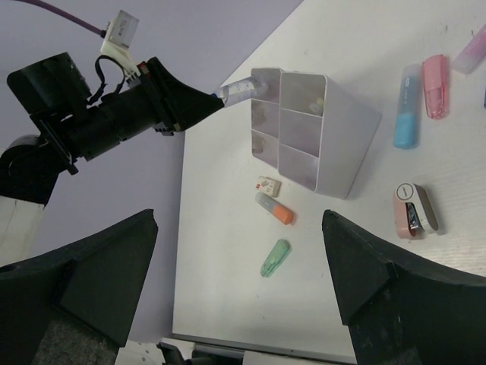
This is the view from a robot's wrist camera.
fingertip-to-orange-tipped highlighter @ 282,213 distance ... 15.8 inches
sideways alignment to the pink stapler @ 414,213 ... right 7.9 inches
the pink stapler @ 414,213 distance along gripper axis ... 4.6 inches
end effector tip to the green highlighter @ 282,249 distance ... 15.8 inches
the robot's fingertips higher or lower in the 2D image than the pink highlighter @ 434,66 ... lower
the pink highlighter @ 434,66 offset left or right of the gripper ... right 9.5 inches
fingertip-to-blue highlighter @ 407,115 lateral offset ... right 8.4 inches
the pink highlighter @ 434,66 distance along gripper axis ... 10.9 inches
